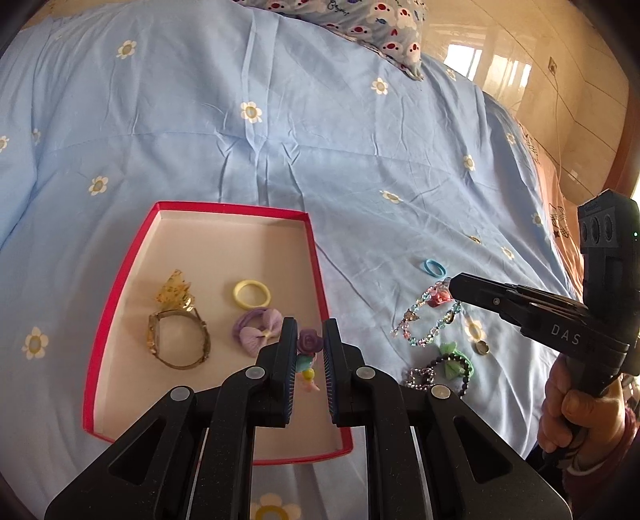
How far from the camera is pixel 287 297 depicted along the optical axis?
26.1cm

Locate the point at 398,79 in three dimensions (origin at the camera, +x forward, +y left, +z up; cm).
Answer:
(46.2, -22.7, 46.3)

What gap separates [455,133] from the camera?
52.6 cm

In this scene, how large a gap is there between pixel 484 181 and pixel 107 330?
87.2cm

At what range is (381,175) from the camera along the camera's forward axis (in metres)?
0.500

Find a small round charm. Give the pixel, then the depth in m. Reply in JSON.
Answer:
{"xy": [482, 347], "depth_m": 0.257}

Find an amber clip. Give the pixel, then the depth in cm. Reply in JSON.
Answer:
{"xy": [175, 289], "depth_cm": 20.8}

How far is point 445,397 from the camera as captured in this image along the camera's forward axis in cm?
6.1

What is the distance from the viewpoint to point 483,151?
570mm

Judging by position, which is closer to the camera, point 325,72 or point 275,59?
point 275,59

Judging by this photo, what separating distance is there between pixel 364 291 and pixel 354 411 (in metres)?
0.242

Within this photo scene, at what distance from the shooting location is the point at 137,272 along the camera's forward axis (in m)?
0.229

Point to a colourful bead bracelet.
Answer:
(307, 362)

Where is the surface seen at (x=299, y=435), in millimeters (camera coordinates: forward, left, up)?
(167, 8, -141)

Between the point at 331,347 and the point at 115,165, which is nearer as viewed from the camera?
the point at 331,347

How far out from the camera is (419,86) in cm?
47.8

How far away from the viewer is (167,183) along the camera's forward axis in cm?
37.0

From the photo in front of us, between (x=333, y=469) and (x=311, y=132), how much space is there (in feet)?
1.757

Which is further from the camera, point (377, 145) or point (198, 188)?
point (377, 145)

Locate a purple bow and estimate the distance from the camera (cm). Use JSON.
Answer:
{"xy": [253, 329], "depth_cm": 21.4}

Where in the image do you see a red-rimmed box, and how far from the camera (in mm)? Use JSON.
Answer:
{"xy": [119, 280], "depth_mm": 193}

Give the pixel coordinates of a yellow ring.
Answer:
[251, 294]

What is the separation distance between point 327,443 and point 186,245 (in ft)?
0.856
